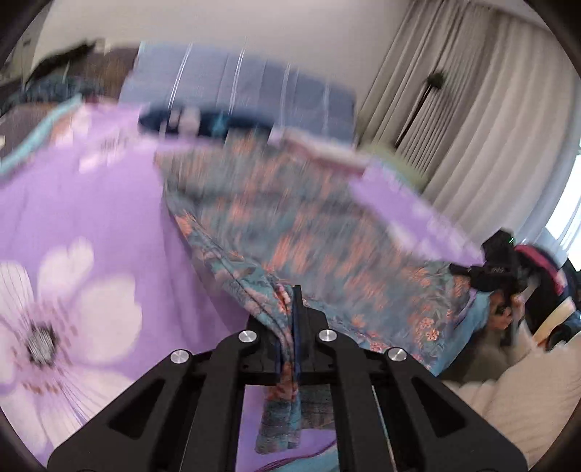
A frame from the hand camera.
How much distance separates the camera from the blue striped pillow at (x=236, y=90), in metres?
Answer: 0.974 m.
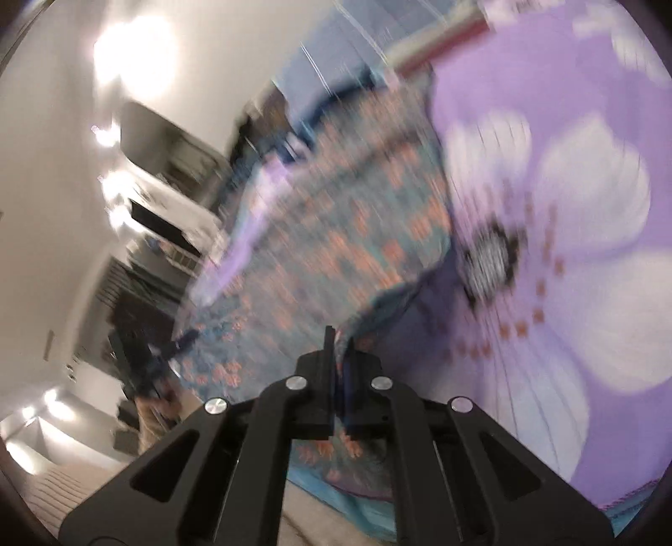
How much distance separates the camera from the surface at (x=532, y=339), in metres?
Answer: 0.089 m.
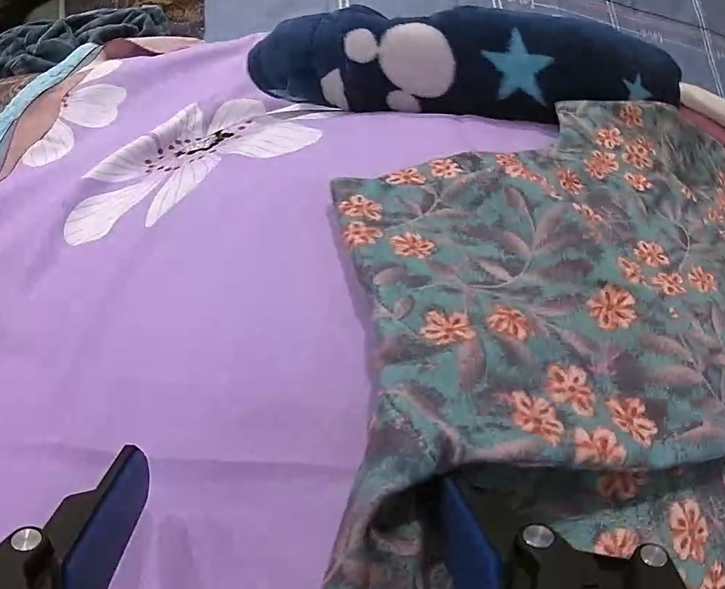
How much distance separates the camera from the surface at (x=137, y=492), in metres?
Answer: 0.093 m.
